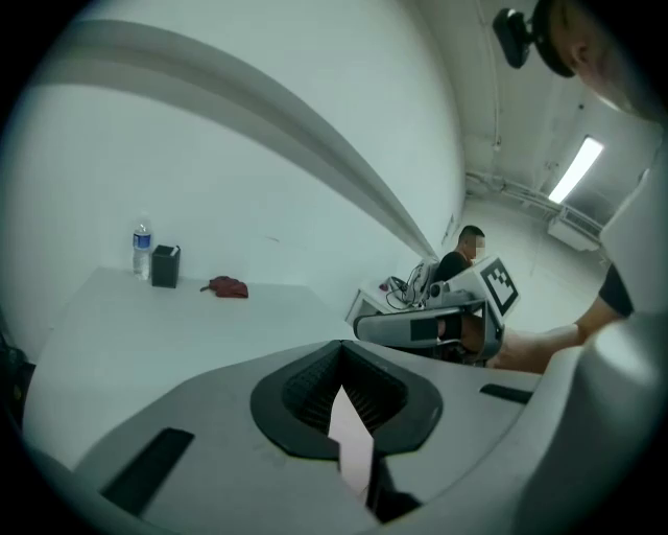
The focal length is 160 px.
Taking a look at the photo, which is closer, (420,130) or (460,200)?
(420,130)

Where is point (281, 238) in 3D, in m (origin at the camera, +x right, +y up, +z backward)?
(-0.258, 0.128, -0.708)

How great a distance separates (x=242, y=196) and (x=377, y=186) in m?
0.730

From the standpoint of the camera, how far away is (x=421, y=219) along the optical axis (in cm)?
131.7

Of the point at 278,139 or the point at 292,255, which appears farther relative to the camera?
the point at 292,255

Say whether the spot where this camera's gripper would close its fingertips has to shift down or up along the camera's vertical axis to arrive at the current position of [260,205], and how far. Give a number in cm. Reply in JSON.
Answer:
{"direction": "up", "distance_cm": 30.1}

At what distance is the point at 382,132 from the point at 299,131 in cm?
40.8

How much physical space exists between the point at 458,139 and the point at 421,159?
4.211 feet

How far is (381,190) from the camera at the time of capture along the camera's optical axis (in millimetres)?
908

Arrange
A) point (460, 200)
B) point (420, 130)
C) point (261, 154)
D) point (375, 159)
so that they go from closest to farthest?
point (261, 154)
point (375, 159)
point (420, 130)
point (460, 200)

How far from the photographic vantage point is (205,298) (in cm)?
45.3

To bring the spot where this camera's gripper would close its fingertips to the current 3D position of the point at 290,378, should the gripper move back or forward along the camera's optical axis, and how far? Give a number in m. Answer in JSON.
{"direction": "back", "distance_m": 0.048}

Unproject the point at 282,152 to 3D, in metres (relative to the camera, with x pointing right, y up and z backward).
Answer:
(-0.218, 0.460, -0.535)

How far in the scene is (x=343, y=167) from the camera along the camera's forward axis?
0.743 meters

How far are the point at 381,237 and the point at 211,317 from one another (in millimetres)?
1212

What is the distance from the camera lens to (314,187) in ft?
2.310

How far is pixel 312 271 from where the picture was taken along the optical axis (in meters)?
0.921

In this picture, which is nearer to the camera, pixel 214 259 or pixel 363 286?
pixel 214 259

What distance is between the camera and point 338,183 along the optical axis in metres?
0.778

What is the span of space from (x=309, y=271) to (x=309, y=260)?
0.068 meters

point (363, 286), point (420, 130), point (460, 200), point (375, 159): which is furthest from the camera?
point (460, 200)

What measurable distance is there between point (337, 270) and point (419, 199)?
2.860 feet

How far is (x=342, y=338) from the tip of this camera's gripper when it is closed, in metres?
0.544

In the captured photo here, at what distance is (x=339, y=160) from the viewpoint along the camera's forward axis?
70.2 cm

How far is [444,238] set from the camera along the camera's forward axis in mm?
2279

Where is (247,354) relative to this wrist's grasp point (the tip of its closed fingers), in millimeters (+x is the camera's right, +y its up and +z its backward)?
(-240, -179, -239)

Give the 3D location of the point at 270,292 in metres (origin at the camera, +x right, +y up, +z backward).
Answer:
(-0.306, -0.121, -0.697)
